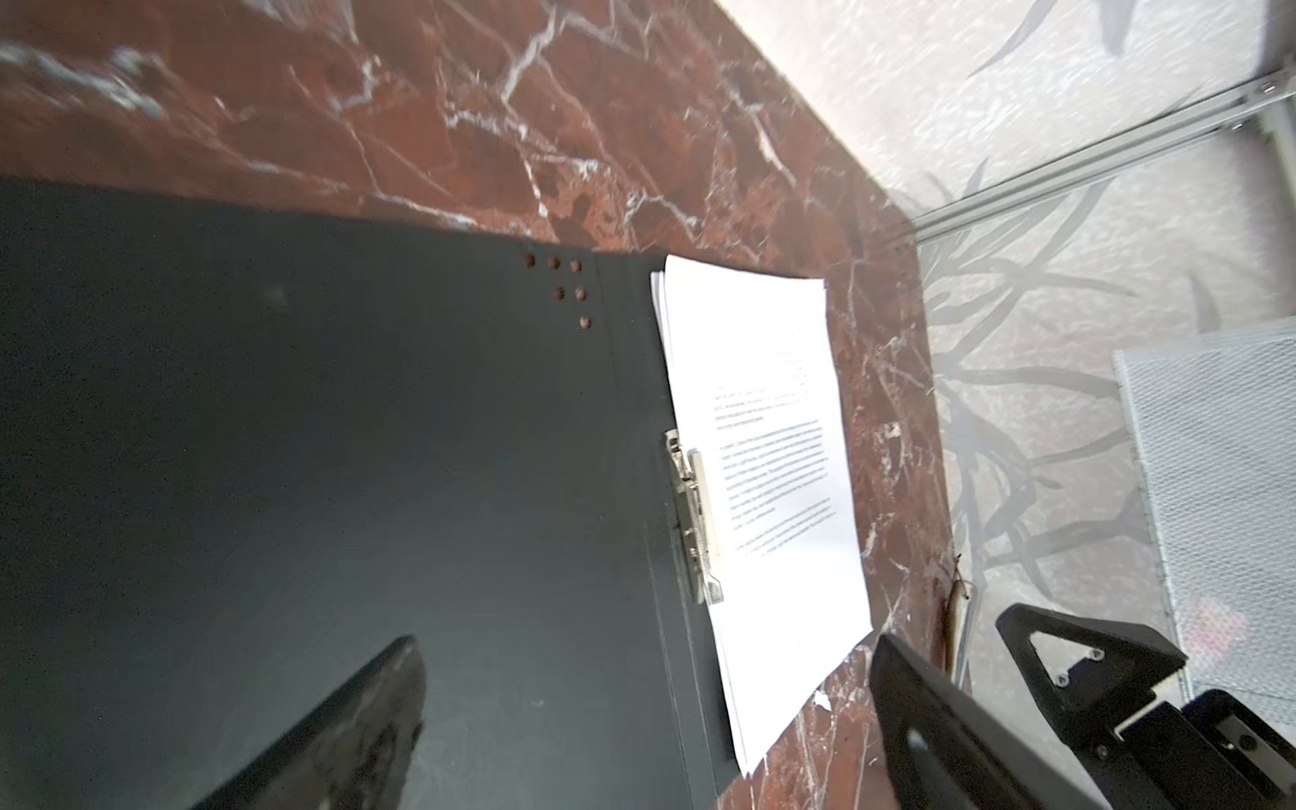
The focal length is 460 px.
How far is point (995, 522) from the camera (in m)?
0.65
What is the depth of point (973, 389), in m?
0.69
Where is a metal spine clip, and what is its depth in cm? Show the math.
Pixel: (686, 465)
Endpoints: (683, 451), (708, 603)
Span in pixels = sqrt((708 - 683)^2 + (603 - 451)^2) = 154 px
Physical span: about 9.0 cm
Depth = focal length * physical span / span in pixels = 460 * 9.0 / 154 = 26.9 cm
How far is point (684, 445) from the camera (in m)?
0.29
